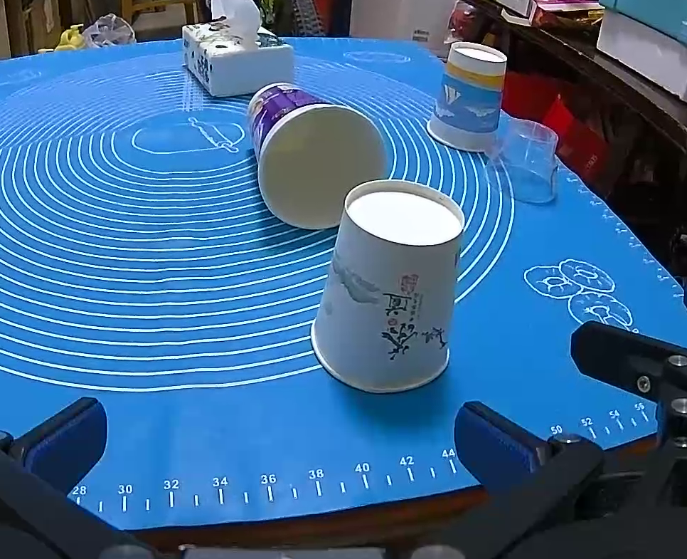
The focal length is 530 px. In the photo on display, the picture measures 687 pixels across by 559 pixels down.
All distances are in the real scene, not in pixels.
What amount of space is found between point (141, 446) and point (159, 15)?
289.5cm

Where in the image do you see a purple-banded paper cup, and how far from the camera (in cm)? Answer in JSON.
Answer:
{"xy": [311, 162], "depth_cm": 30.7}

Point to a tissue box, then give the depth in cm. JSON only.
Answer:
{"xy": [237, 58], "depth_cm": 47.6}

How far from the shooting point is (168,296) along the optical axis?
10.74 inches

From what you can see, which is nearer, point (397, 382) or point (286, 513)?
point (286, 513)

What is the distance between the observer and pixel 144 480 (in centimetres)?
18.9

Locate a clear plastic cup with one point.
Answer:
[525, 164]

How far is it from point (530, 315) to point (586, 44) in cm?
86.4

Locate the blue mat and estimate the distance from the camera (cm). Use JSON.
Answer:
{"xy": [69, 238], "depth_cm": 30.3}

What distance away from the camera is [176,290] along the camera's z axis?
27.7 cm

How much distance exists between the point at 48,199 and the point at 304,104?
19.5cm

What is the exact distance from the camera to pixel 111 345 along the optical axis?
0.241 metres

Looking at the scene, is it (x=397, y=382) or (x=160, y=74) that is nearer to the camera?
(x=397, y=382)

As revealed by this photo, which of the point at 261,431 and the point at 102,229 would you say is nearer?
the point at 261,431

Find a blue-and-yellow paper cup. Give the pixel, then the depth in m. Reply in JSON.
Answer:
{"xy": [471, 104], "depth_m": 0.430}

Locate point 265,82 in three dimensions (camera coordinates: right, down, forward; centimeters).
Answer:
(-7.5, -19.9, 50.6)

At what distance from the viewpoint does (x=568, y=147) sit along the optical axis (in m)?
0.911

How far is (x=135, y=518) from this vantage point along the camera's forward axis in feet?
0.574

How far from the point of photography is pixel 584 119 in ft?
3.333

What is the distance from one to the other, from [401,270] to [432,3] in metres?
1.541

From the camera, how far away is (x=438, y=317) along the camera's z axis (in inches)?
8.88

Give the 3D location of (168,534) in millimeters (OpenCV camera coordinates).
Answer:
(-63, 96, 175)
